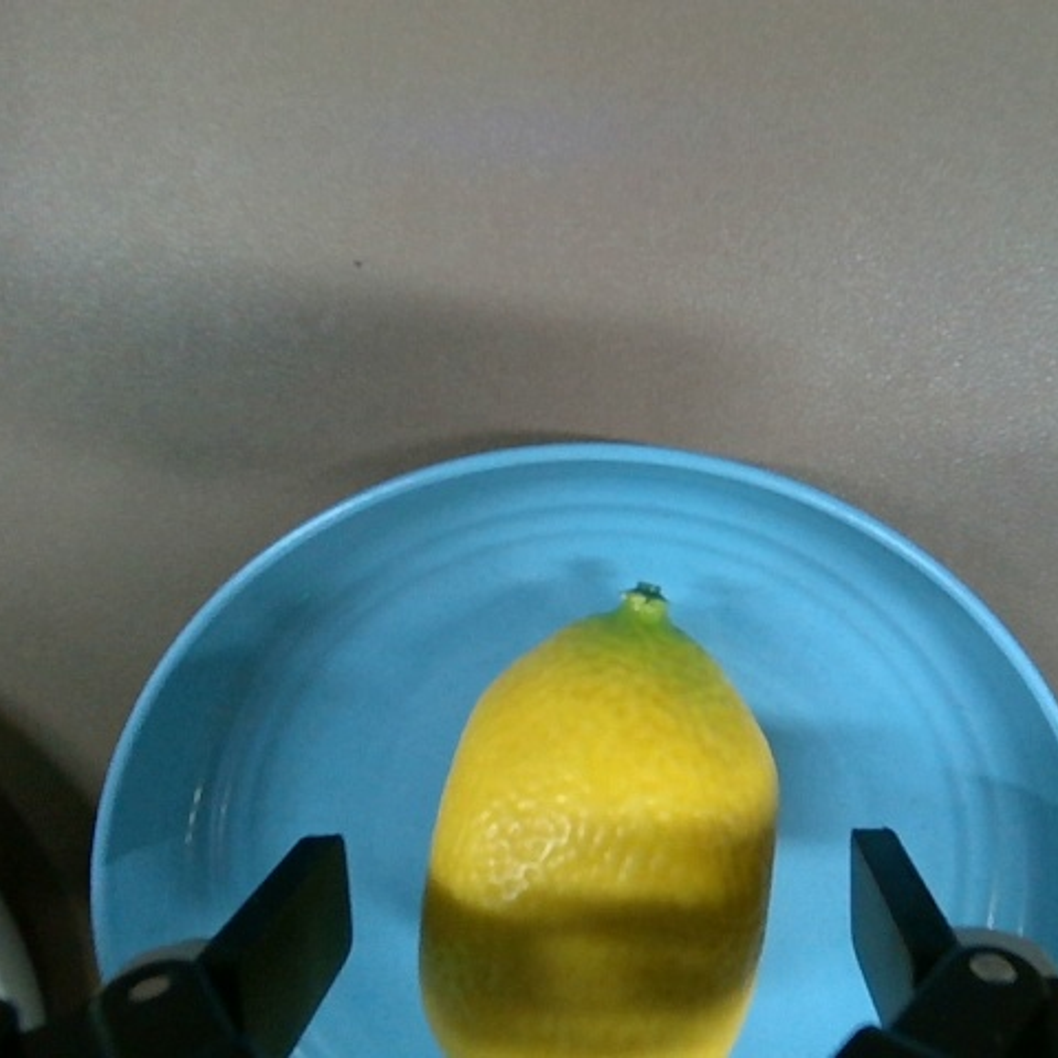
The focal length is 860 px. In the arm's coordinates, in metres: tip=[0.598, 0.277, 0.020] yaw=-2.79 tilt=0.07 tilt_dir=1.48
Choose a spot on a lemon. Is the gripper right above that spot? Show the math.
Lemon: pixel (602, 825)
Where the gripper would land: (601, 843)
Error right in the image: about 0.004 m
Error up in the image: about 0.025 m
Image right, in the arm's axes = (cos(yaw), sin(yaw)) = (cos(-2.79), sin(-2.79)) = (-0.939, -0.344)
Image up, in the arm's axes = (-sin(yaw), cos(yaw)) = (0.344, -0.939)
Move = error right * image right + error up * image up = 0.004 * (-0.939, -0.344) + 0.025 * (0.344, -0.939) = (0.005, -0.025) m
Goal = tip + move = (0.598, 0.277) + (0.005, -0.025) = (0.603, 0.252) m
Length of the move = sqrt(0.005^2 + (-0.025)^2) = 0.025 m
Lined up (within 0.02 m)? 0.025 >= 0.02, so no
